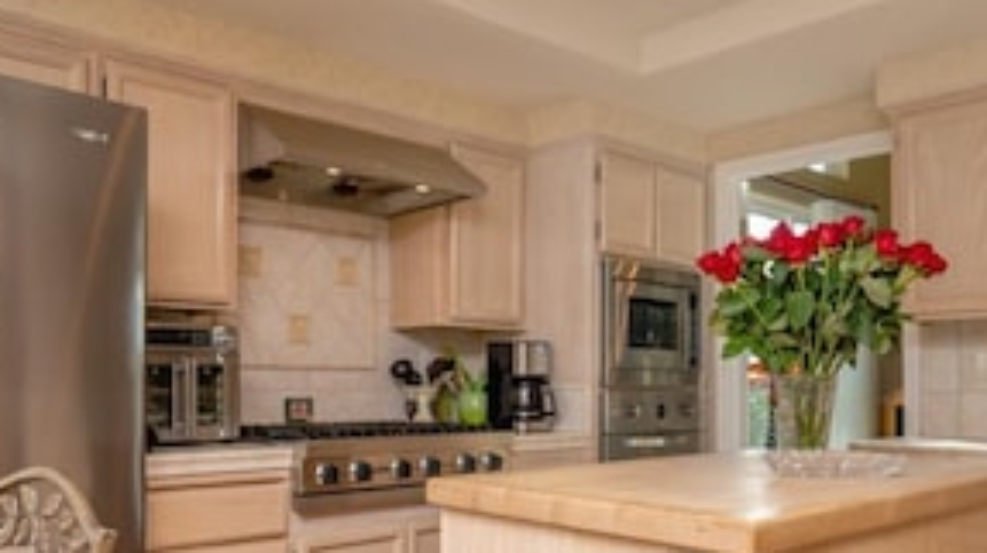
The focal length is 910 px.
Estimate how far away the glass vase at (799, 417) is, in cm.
189.5
